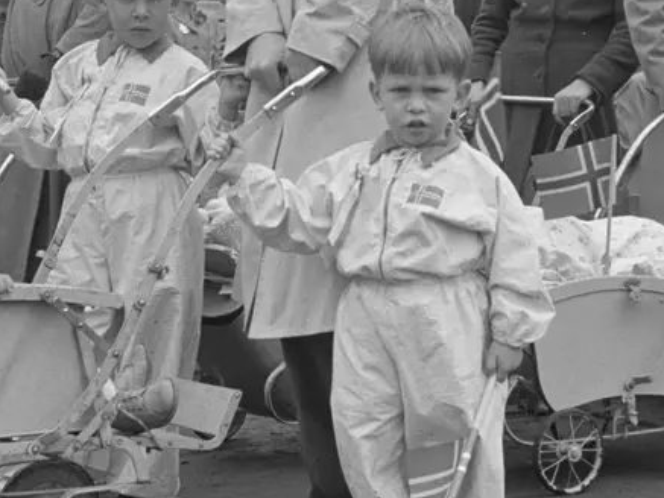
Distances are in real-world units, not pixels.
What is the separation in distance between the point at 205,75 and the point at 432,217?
83 centimetres

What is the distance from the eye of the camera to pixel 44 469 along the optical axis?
431 centimetres

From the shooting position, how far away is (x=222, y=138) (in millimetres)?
4106

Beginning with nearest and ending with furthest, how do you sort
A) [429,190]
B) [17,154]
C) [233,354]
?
[429,190]
[17,154]
[233,354]

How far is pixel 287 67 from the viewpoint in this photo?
4.44 m

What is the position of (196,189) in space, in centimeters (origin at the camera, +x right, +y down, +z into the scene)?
(-29, -13, 416)

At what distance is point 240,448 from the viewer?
658 centimetres

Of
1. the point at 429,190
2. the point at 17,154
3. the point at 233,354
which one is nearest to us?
the point at 429,190

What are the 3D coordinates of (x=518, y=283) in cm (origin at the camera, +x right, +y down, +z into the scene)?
(40, 7, 417)

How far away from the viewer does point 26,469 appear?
4297 millimetres

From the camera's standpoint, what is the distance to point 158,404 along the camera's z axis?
14.0 ft

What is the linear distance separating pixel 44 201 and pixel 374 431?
160 cm

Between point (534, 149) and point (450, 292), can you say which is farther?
point (534, 149)

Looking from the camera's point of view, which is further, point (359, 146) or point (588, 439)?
point (588, 439)

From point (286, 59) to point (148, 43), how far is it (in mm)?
513

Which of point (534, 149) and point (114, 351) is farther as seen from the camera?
point (534, 149)

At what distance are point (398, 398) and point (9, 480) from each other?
86 centimetres

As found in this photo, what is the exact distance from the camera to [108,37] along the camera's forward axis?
4932 millimetres

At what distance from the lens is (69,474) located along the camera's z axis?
432cm

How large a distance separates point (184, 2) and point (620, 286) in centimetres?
153

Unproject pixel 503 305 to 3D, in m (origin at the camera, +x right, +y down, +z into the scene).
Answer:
(0.36, 0.12, 4.16)

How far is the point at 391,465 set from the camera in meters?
4.21

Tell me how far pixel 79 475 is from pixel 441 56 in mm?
1211
